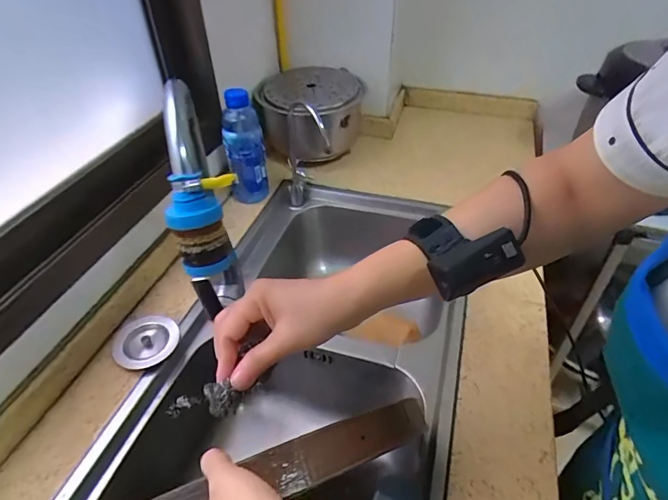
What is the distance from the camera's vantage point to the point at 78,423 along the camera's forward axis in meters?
0.53

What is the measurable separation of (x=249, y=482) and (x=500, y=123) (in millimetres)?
1010

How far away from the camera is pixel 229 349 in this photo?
0.36m

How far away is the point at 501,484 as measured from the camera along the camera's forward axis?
46.3cm

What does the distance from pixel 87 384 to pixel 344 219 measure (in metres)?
0.53

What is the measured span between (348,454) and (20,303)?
414 mm

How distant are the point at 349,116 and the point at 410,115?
29.0cm

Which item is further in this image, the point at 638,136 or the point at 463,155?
the point at 463,155

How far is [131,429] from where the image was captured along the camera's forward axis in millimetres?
541

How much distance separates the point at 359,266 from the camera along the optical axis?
358mm

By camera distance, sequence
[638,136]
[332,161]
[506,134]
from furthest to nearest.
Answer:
[506,134] > [332,161] > [638,136]

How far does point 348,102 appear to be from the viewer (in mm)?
875

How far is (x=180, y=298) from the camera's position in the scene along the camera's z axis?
0.69 metres

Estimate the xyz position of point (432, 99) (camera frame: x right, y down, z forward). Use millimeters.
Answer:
(256, -390, 1123)

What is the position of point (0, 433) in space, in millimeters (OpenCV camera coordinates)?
(-363, 200, 486)

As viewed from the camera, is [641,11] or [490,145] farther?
[641,11]

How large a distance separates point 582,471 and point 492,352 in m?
0.17

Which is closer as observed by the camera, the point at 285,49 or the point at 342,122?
the point at 342,122

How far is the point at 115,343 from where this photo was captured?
610mm

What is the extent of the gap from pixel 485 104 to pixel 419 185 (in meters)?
0.32

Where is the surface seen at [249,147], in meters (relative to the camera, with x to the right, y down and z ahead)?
(-0.154, -0.188, 0.795)

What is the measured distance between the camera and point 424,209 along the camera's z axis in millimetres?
870

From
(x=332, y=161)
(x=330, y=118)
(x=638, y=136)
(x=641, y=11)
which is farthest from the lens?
(x=641, y=11)
